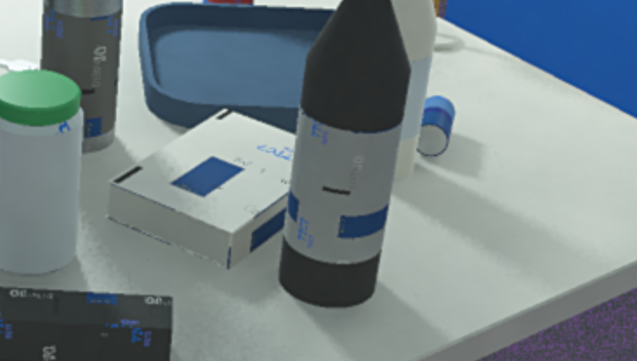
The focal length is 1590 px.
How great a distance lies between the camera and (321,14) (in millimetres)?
1634

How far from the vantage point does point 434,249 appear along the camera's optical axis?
1292 mm

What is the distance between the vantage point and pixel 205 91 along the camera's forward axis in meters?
1.488

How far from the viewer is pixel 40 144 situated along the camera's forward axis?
3.691ft

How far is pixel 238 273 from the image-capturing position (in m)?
1.224

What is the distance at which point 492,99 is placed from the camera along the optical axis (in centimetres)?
155.3

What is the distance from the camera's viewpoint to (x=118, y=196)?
1.259 meters

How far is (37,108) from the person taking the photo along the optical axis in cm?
111.5

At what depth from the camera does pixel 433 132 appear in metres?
1.420

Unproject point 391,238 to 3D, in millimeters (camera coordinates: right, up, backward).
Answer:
(59, -47, -1298)

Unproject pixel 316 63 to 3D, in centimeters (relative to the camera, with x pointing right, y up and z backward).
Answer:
(-0.1, 8.3, -112.0)
